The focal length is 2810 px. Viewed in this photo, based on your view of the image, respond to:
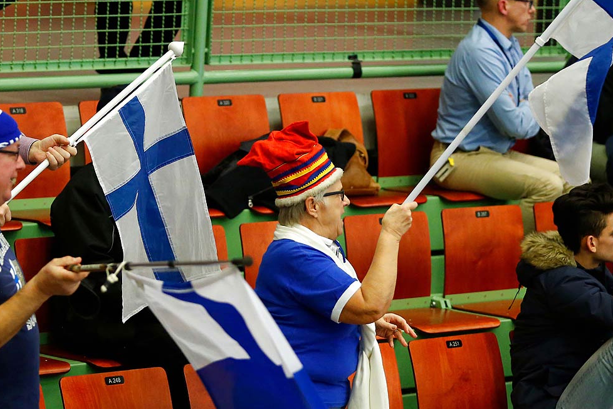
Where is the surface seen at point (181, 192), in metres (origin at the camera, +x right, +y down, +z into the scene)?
(-0.41, -0.04, 9.22)

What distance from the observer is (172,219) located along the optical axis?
921 cm

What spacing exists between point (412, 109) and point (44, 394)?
14.2 ft

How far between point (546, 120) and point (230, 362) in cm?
353

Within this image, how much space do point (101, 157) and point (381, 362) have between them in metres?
1.10

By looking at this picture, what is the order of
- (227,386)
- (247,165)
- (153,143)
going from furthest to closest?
1. (247,165)
2. (153,143)
3. (227,386)

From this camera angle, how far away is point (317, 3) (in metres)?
13.5

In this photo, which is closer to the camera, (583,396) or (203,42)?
(583,396)

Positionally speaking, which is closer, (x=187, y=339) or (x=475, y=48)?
(x=187, y=339)

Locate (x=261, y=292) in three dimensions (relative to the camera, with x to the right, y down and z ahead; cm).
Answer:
(-14, 26, 841)

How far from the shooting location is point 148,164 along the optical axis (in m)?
9.11

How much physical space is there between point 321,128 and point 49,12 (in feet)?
4.87

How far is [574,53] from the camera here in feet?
31.7

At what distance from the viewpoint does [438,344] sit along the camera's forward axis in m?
10.6

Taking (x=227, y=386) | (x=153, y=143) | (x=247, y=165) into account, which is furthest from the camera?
(x=247, y=165)

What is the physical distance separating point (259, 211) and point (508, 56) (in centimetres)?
172

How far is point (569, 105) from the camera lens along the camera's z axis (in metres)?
9.69

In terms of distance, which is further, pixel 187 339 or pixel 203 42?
pixel 203 42

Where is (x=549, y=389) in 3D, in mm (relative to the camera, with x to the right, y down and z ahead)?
(899, 686, 10408)

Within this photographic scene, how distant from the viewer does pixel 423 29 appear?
14131 millimetres

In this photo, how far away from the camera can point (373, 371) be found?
28.6ft

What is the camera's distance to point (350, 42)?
13.7m

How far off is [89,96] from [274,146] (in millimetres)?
5274
